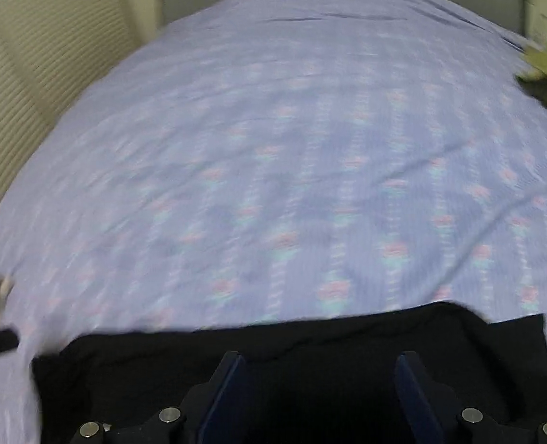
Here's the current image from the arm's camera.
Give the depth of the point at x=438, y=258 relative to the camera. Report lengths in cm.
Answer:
24.1
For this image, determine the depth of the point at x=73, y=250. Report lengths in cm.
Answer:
35.4
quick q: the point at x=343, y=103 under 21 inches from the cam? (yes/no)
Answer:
yes
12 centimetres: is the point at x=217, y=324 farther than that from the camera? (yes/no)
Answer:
yes
